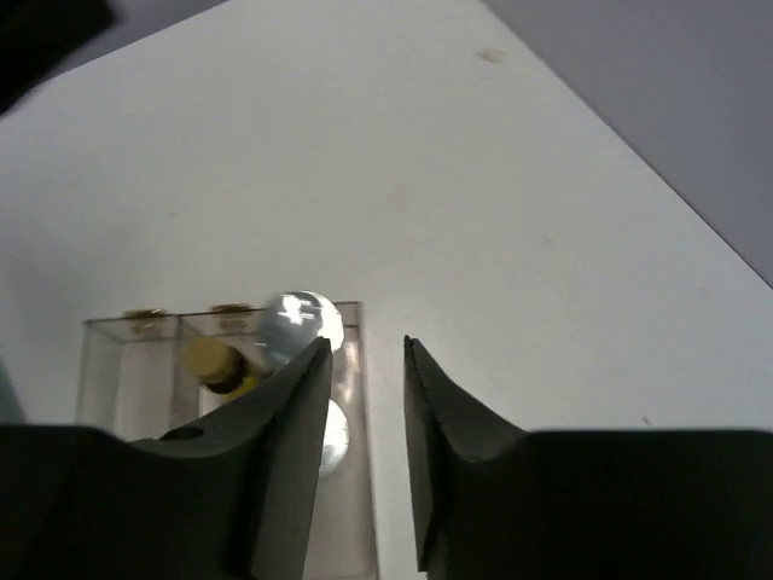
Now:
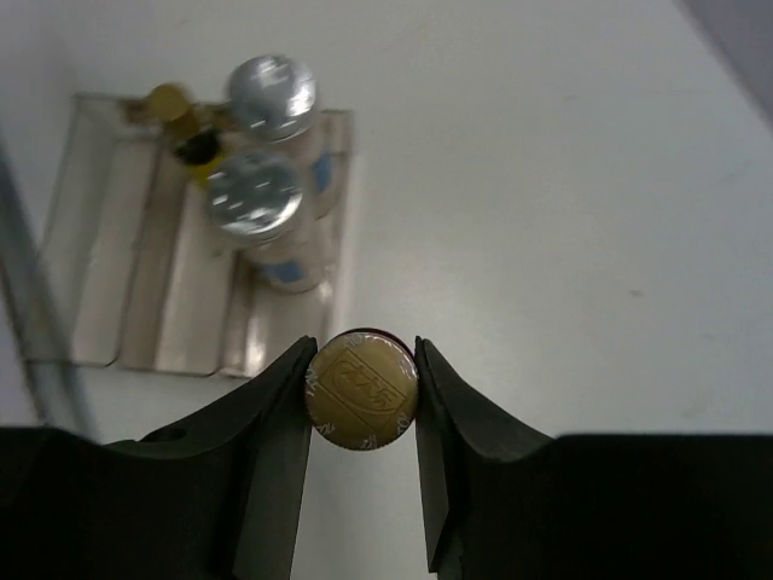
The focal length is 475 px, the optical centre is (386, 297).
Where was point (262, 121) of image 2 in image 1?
hidden
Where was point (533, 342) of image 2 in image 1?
hidden
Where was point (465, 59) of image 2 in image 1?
[451, 213]
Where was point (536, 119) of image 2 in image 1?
[527, 263]
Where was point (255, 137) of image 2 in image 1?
hidden
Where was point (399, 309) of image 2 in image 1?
hidden
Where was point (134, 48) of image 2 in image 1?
[128, 243]
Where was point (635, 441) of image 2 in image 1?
on the gripper
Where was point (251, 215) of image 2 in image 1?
hidden
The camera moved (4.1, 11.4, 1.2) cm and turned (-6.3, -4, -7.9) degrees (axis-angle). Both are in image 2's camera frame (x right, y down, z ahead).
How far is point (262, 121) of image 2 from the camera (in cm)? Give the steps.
In image 1: hidden, so can't triangulate
Estimated depth ≈ 30.2 cm
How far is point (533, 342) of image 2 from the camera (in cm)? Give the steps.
In image 1: hidden, so can't triangulate
Estimated depth ≈ 42.8 cm
